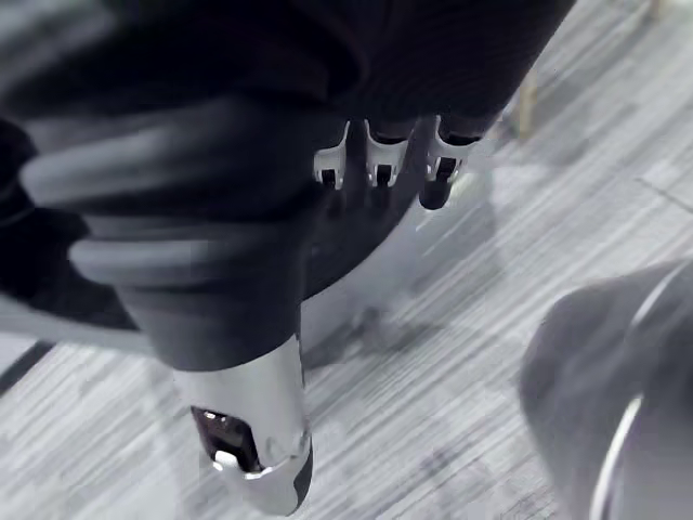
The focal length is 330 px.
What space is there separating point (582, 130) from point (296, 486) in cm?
79.3

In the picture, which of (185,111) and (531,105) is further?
(531,105)

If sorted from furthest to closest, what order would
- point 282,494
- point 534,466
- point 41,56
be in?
point 534,466, point 282,494, point 41,56

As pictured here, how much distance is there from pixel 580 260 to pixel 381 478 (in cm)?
49.5

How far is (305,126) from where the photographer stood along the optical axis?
51 millimetres

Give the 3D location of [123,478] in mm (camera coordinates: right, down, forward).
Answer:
(-484, 467, 736)

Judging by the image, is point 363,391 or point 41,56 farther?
point 363,391

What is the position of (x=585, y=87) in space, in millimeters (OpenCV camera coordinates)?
(495, -370, 646)

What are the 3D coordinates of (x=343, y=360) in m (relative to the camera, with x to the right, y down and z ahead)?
(0.013, 0.173, 0.643)

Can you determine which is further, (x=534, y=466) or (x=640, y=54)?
(x=640, y=54)

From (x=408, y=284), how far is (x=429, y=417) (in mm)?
241

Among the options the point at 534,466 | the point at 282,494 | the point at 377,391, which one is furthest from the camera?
the point at 377,391

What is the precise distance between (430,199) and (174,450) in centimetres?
79.6

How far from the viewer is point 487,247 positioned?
0.613 m

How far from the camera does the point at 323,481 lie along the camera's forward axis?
576 mm

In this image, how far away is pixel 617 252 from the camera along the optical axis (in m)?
0.533

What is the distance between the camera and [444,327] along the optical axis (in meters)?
0.593

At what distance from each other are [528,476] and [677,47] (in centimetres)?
83.7

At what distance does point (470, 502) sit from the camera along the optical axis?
0.488 m

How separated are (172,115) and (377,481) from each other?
2.064 feet

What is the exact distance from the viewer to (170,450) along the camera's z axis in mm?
717

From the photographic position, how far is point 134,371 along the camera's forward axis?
834 millimetres

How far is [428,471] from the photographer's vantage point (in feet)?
1.714
